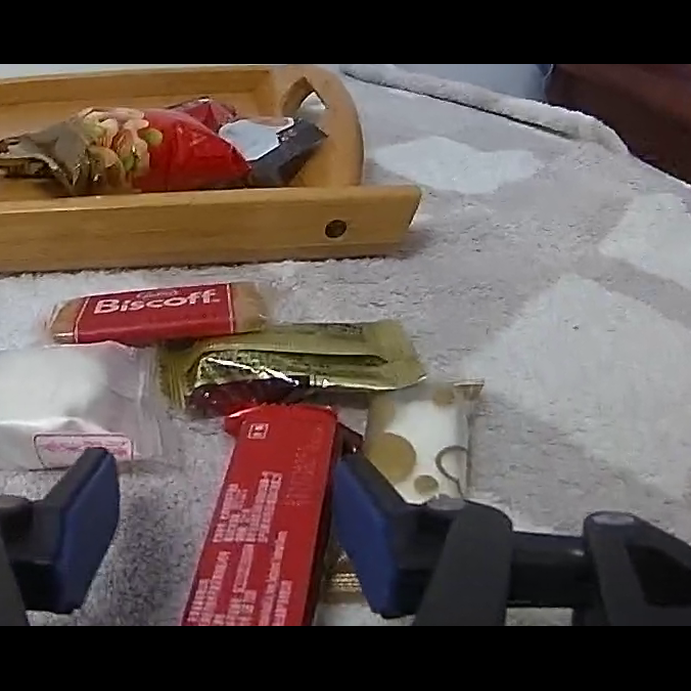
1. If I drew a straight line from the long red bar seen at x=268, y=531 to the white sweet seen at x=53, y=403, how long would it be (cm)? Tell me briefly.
roughly 8 cm
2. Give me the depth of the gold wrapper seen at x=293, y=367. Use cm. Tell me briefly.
Roughly 21 cm from the viewpoint.
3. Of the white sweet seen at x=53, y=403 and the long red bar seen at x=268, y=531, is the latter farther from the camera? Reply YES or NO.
NO
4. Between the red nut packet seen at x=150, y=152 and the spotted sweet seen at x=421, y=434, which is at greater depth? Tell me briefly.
The red nut packet is farther.
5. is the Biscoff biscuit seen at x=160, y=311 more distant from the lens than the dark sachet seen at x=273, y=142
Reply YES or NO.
NO
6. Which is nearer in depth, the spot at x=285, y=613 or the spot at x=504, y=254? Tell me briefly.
The closer one is the spot at x=285, y=613.
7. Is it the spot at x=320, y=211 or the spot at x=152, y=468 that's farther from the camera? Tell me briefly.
The more distant is the spot at x=320, y=211.
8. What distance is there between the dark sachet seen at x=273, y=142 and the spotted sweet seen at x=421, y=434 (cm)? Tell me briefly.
That's roughly 17 cm.
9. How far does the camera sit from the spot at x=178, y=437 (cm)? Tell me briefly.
I'd estimate 20 cm.
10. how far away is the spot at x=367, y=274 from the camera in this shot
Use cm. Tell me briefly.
Approximately 28 cm.
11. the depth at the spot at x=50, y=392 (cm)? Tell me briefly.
Depth: 19 cm.
